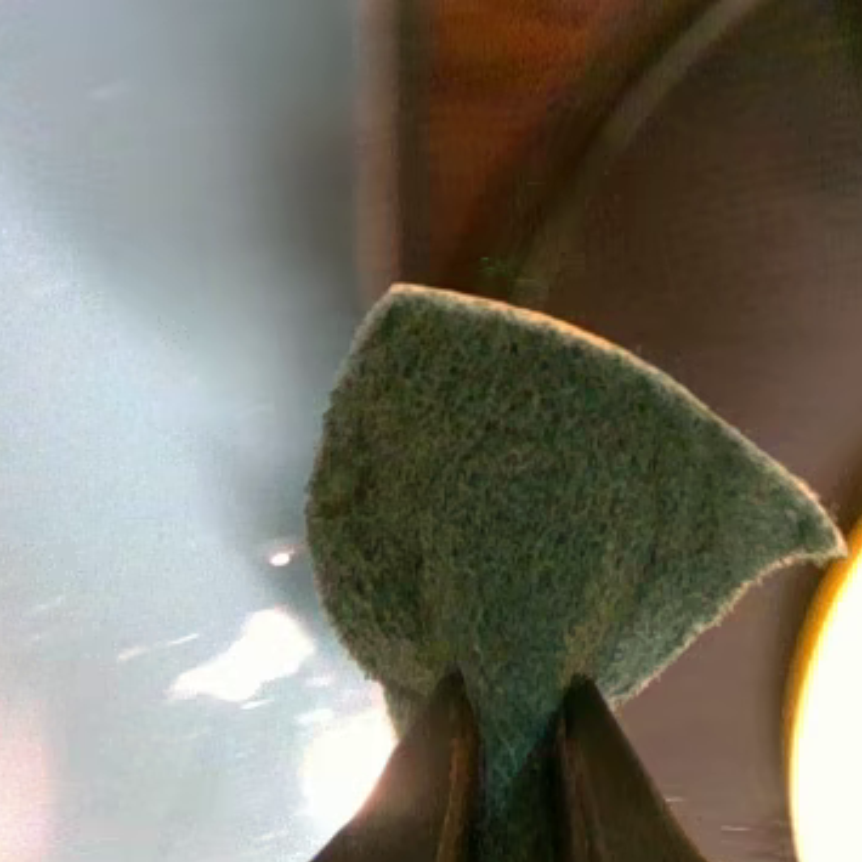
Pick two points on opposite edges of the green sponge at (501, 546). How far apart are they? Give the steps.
Real size ≈ 5.0 cm
Endpoints: (333, 392), (646, 679)
Size in the image = √((646 − 333)² + (679 − 392)²) = 425 px
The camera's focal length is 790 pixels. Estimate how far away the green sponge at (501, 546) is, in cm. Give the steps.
Distance = focal length × real size / size in the image = 790 × 5.0 / 425 = 9.3 cm
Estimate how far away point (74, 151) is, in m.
0.157
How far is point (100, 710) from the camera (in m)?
0.172
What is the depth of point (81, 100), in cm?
15.6
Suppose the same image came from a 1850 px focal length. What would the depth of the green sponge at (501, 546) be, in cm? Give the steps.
Distance = focal length × real size / size in the image = 1850 × 5.0 / 425 = 21.8 cm
